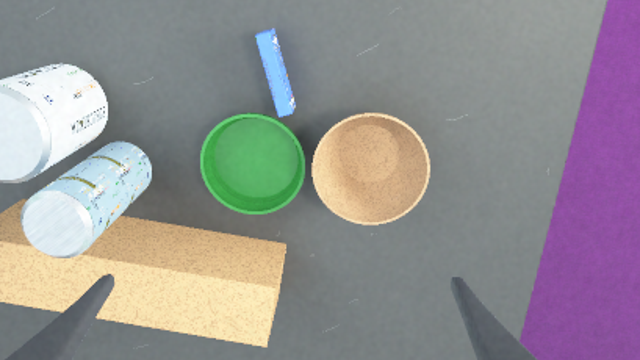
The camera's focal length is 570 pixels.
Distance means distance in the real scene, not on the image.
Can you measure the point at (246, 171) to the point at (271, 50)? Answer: about 12.0 cm
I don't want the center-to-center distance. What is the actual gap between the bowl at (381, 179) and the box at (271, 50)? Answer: about 3.3 cm
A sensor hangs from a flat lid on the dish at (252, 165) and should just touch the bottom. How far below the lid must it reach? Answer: about 2.1 cm
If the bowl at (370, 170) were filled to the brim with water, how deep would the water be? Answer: about 4.6 cm
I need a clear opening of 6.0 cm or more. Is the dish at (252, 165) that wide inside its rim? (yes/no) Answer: yes
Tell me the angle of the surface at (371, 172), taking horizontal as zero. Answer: about 1 degree
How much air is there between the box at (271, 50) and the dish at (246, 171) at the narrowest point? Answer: about 0.5 cm
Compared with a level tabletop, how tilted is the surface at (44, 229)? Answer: about 0 degrees
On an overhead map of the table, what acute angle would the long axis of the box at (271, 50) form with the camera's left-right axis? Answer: about 75 degrees
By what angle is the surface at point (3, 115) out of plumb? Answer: about 90 degrees
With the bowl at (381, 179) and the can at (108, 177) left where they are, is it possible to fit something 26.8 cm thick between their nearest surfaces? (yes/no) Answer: no
